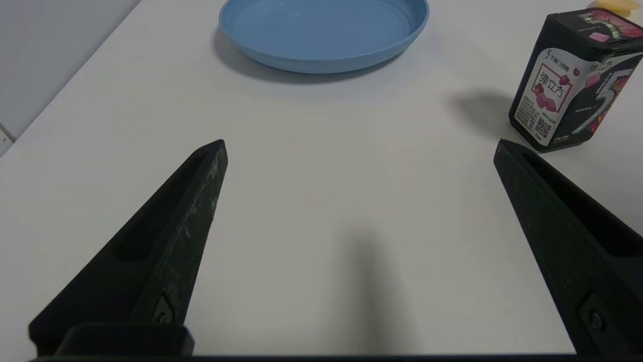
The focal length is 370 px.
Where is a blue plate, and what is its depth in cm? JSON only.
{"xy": [316, 21], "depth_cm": 37.2}
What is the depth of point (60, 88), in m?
0.316
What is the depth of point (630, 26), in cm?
19.6
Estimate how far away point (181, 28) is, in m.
0.388
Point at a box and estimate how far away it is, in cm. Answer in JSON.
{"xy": [590, 47], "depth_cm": 18.7}
